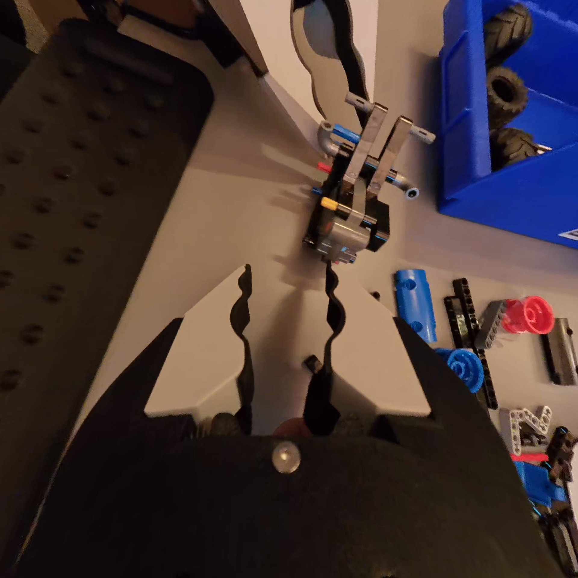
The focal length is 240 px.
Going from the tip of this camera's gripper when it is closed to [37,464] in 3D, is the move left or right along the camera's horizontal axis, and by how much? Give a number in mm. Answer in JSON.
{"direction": "left", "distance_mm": 122}

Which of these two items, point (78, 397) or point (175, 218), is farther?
point (175, 218)

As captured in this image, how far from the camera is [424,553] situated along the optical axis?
38 millimetres

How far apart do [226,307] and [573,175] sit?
214mm

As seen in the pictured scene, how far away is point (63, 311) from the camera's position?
4.95 inches

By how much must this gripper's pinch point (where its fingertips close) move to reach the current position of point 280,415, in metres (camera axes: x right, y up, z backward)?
(-0.006, -0.097, -0.005)

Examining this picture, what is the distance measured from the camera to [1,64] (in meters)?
0.238

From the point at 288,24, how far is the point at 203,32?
11.7 centimetres

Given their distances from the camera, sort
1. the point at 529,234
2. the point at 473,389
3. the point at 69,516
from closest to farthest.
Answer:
1. the point at 69,516
2. the point at 473,389
3. the point at 529,234

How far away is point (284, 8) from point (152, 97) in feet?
0.314

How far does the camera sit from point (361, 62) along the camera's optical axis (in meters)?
0.144

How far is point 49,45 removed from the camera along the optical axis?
148 millimetres

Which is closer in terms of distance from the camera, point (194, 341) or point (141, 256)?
point (194, 341)

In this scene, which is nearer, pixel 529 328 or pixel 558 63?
pixel 529 328

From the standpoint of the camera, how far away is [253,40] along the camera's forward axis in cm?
12.0

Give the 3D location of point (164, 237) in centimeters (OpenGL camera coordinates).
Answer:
(-8.3, 3.4, -16.2)

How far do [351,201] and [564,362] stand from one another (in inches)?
9.35

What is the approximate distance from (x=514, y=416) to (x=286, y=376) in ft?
0.596

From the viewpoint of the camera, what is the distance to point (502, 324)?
0.680 feet

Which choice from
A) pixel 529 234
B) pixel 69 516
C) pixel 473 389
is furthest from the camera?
pixel 529 234

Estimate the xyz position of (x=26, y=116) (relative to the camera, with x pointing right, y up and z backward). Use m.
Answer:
(-0.149, 0.098, -0.138)

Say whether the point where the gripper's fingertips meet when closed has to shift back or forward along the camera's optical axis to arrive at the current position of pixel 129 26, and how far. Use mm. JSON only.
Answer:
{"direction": "forward", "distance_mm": 32}

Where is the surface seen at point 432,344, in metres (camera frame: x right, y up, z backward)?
(0.113, -0.044, -0.192)

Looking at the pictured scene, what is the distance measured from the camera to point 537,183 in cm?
15.6

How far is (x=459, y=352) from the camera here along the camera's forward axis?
0.172 m

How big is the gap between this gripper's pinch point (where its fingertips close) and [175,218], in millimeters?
86

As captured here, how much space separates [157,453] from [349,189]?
0.475 ft
